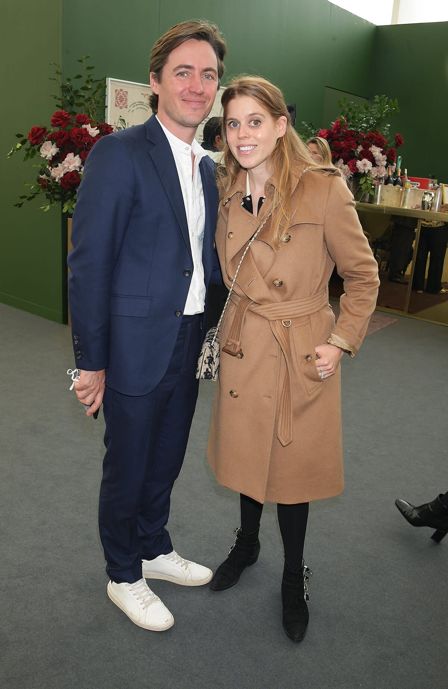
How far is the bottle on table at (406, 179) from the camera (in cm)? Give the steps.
Edge pixels: (404, 168), (410, 188)
True size ≈ 22.8 cm
Size in pixels = √((410 - 404)² + (188 - 168)²) = 21 px
Focal length ≈ 580 px
Depth = focal length · true size / size in pixels = 580 · 22.8 / 21 = 629.7 cm
